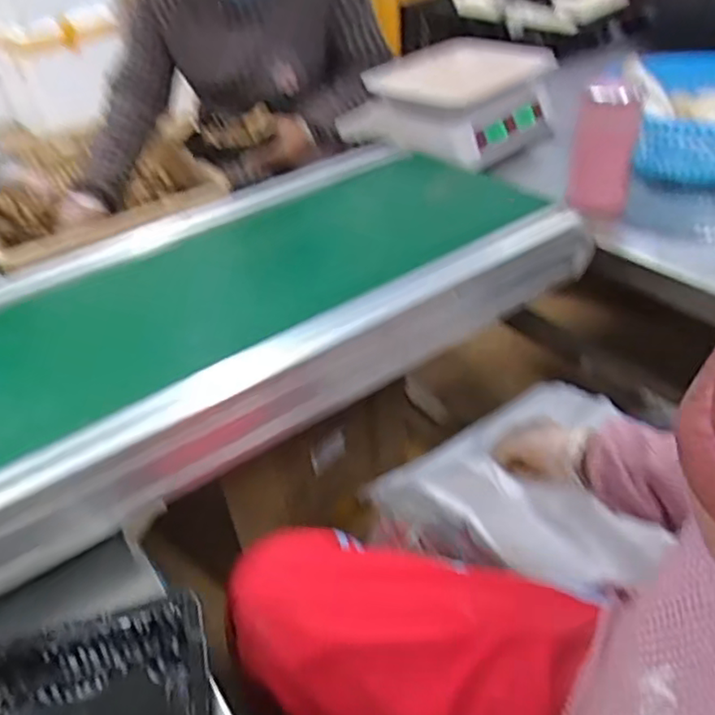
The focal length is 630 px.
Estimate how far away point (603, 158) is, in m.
0.774
